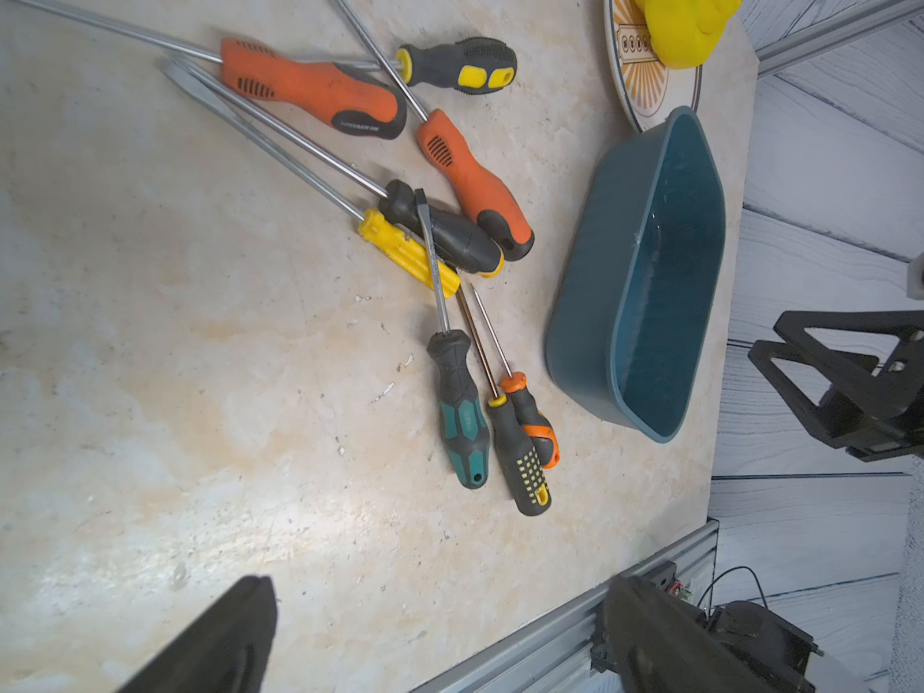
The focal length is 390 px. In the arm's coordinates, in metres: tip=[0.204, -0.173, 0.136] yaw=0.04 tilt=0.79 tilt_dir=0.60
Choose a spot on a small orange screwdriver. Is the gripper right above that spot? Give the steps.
Small orange screwdriver: at (537, 427)
Where the gripper would land: (263, 459)
Gap right in the image ≈ 0.183 m
Gap up in the image ≈ -0.009 m (measured parallel to the ground, though from here the point appears above the landing spot)
Image right, in the arm's axes = (cos(yaw), sin(yaw)) = (cos(0.04), sin(0.04)) = (0.999, 0.040)
Image up, in the arm's axes = (-sin(yaw), cos(yaw)) = (-0.040, 0.999)
Move = gap right × image right + gap up × image up = 0.183 × (0.999, 0.040) + (-0.009) × (-0.040, 0.999) = (0.183, -0.002) m
Goal = tip + move = (0.204, -0.173) + (0.183, -0.002) = (0.387, -0.175) m
Distance to move = √(0.183² + (-0.002)²) = 0.183 m
Lined up (within 0.02 m)? 0.183 ≥ 0.02, so no
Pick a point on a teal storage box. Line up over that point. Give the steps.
Teal storage box: at (667, 280)
Where the gripper would land: (263, 459)
Gap right in the image ≈ 0.376 m
Gap up in the image ≈ 0.102 m
Image right, in the arm's axes = (cos(yaw), sin(yaw)) = (cos(0.04), sin(0.04)) = (0.999, 0.040)
Image up, in the arm's axes = (-sin(yaw), cos(yaw)) = (-0.040, 0.999)
Move = gap right × image right + gap up × image up = 0.376 × (0.999, 0.040) + 0.102 × (-0.040, 0.999) = (0.372, 0.117) m
Goal = tip + move = (0.204, -0.173) + (0.372, 0.117) = (0.576, -0.056) m
Distance to move = √(0.372² + 0.117²) = 0.390 m
Lined up to begin with (within 0.02 m)? 0.390 ≥ 0.02, so no
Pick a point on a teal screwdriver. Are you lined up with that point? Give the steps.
Teal screwdriver: at (448, 345)
Where the gripper would land: (263, 459)
Gap right in the image ≈ 0.098 m
Gap up in the image ≈ 0.049 m
Image right, in the arm's axes = (cos(yaw), sin(yaw)) = (cos(0.04), sin(0.04)) = (0.999, 0.040)
Image up, in the arm's axes = (-sin(yaw), cos(yaw)) = (-0.040, 0.999)
Move = gap right × image right + gap up × image up = 0.098 × (0.999, 0.040) + 0.049 × (-0.040, 0.999) = (0.096, 0.053) m
Goal = tip + move = (0.204, -0.173) + (0.096, 0.053) = (0.300, -0.120) m
Distance to move = √(0.096² + 0.053²) = 0.110 m
Lined up (within 0.02 m)? 0.110 ≥ 0.02, so no
